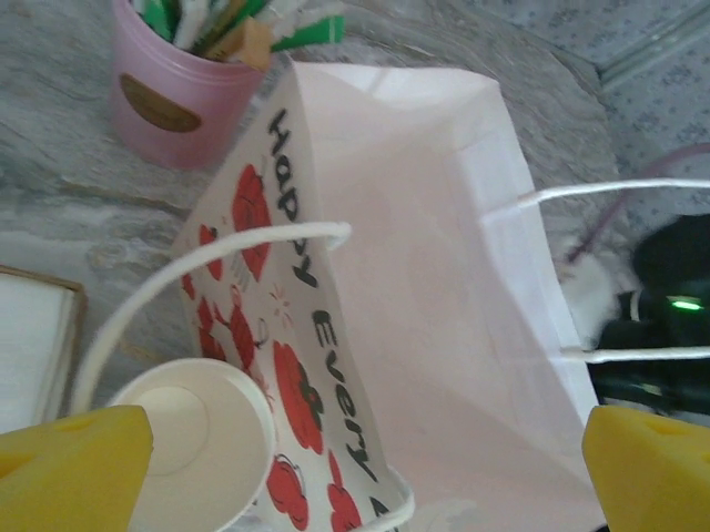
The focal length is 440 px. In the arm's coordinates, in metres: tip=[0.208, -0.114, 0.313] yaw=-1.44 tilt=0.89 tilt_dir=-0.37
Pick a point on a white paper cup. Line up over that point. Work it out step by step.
White paper cup: pixel (211, 420)
Spot straight below the gripper: (179, 408)
Gap right in the image ≈ 0.022 m
Gap up in the image ≈ -0.008 m
Image right, in the arm's axes = (cos(yaw), sin(yaw)) = (cos(-1.44), sin(-1.44)) = (0.130, -0.991)
Image up, in the arm's axes = (-sin(yaw), cos(yaw)) = (0.991, 0.130)
Move = gap right × image right + gap up × image up = 0.022 × (0.130, -0.991) + (-0.008) × (0.991, 0.130) = (-0.005, -0.023) m
New position = tip + move = (0.208, -0.114) + (-0.005, -0.023) = (0.203, -0.137) m
Length of the move = √((-0.005)² + (-0.023)²) = 0.024 m
Lined up already (within 0.02 m)? 0.024 ≥ 0.02, so no
